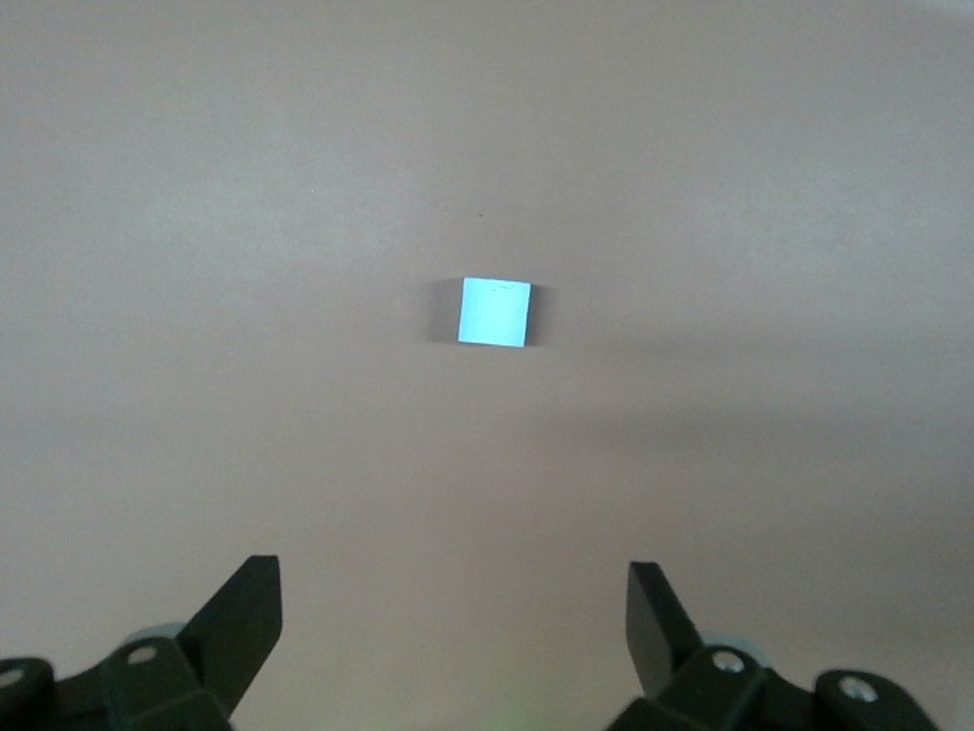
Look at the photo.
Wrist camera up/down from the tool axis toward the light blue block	up
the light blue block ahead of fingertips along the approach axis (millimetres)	390
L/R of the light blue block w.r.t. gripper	right
